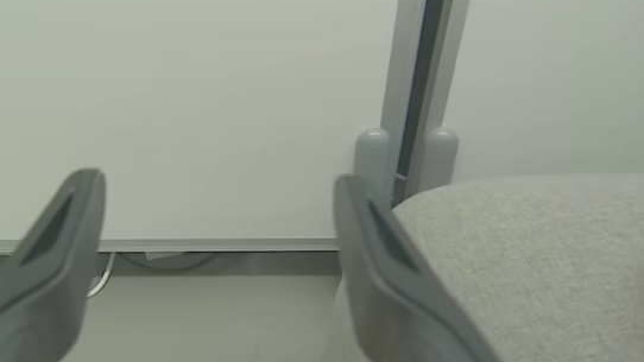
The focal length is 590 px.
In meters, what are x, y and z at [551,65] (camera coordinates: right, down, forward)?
(0.254, -0.131, 0.696)

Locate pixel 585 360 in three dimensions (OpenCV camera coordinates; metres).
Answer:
(0.112, 0.078, 0.274)

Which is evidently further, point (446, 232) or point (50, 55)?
point (50, 55)

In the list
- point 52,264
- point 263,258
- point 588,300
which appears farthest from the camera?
point 263,258

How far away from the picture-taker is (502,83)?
2.301ft

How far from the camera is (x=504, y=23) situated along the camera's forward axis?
661 millimetres

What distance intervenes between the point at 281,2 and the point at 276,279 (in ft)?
1.288

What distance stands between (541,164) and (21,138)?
63.3 centimetres

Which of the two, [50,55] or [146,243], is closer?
[50,55]

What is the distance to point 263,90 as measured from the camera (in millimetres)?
657

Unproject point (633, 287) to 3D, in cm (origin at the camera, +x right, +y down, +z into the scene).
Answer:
(15.0, 5.2, 31.1)

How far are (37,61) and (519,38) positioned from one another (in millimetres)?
532

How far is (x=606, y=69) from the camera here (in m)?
0.708

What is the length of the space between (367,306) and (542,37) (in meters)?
0.656

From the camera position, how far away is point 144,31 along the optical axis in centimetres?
59.8

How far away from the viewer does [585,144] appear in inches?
30.01

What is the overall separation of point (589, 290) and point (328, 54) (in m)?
0.407

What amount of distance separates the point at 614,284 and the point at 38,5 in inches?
21.93

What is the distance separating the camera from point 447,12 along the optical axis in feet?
2.116

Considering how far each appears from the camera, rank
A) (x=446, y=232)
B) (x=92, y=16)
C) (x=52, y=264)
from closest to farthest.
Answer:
(x=52, y=264), (x=446, y=232), (x=92, y=16)

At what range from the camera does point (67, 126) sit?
63.9cm

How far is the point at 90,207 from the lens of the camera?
91 millimetres

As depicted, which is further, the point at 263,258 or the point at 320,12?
the point at 263,258
